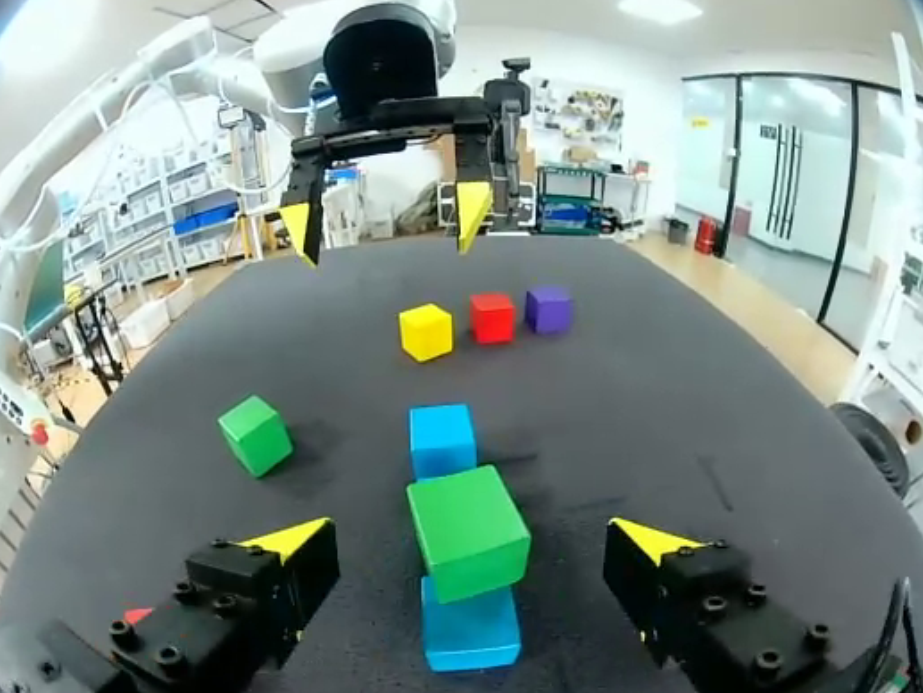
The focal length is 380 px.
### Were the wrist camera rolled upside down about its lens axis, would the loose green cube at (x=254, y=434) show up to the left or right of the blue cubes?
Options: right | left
right

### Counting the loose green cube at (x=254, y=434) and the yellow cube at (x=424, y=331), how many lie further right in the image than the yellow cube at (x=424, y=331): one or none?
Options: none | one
none

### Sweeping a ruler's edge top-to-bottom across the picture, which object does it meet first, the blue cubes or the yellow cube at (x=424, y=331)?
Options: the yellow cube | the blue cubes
the yellow cube

